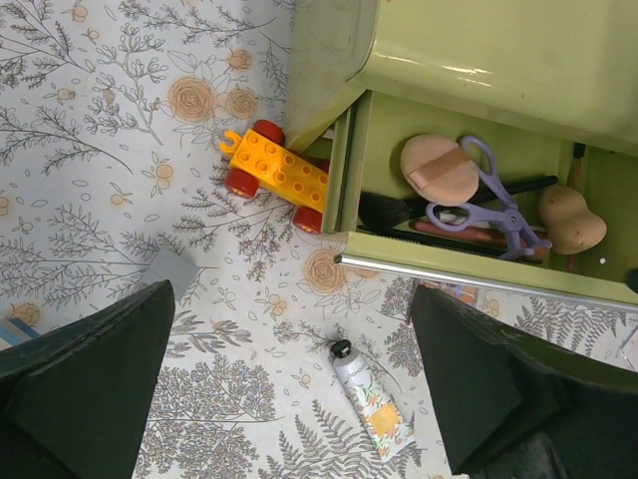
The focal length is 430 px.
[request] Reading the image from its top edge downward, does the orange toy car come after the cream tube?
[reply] no
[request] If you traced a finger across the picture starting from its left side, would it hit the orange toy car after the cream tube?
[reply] no
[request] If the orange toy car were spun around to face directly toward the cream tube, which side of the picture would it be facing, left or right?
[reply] right
